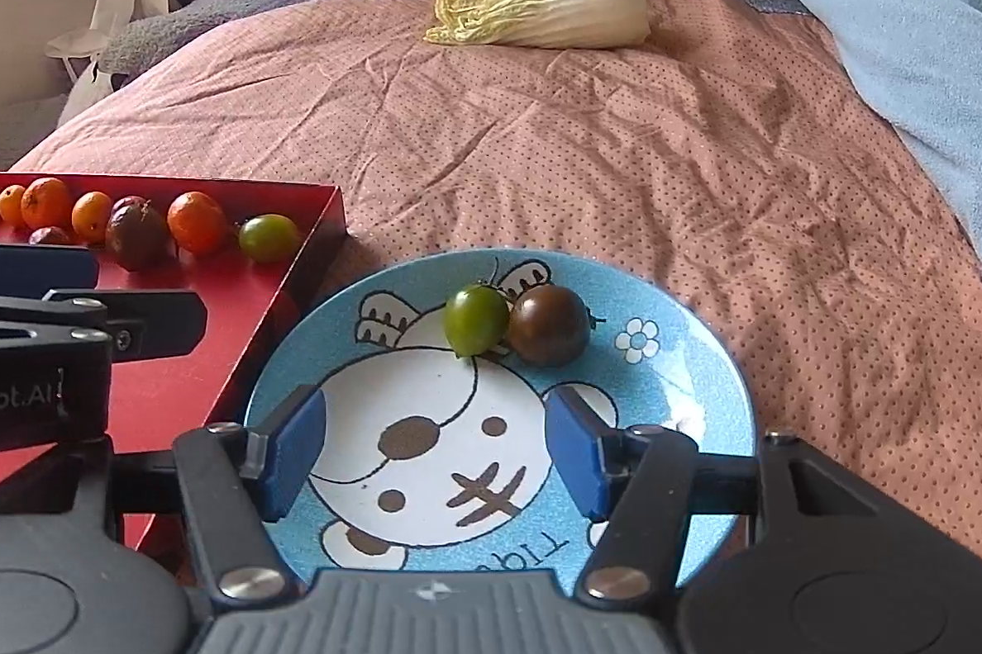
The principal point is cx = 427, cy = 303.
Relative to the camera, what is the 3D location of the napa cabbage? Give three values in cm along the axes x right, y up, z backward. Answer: 9.3, 21.7, -50.6
